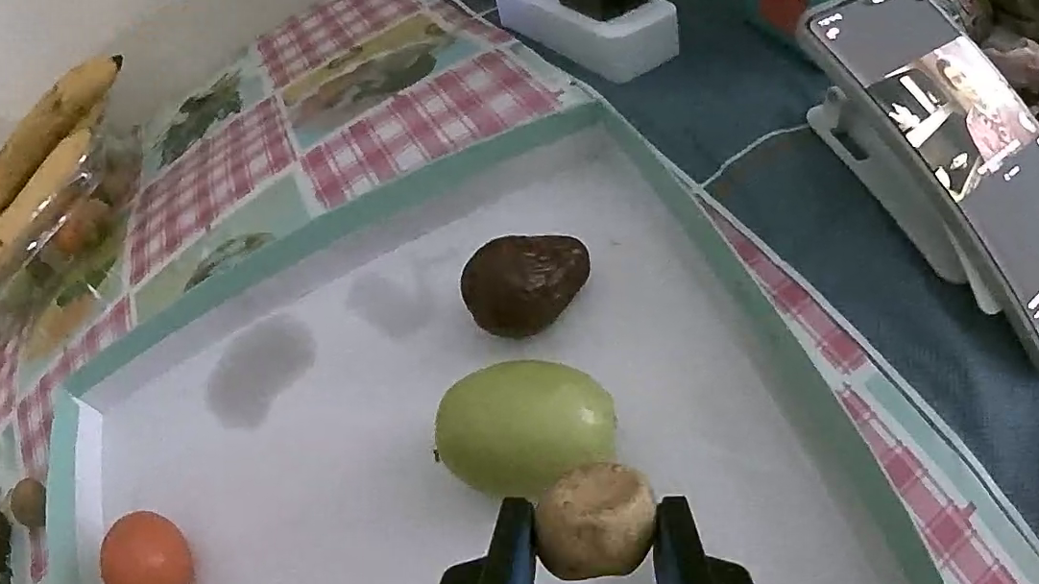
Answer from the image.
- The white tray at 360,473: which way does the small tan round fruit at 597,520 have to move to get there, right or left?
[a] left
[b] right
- [a] left
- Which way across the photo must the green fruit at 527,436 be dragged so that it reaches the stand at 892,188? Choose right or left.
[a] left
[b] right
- [b] right
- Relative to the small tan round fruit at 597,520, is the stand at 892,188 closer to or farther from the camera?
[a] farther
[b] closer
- [a] farther
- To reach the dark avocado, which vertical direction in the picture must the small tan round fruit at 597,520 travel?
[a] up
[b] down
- [a] up
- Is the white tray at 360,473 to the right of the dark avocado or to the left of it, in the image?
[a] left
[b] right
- [a] left
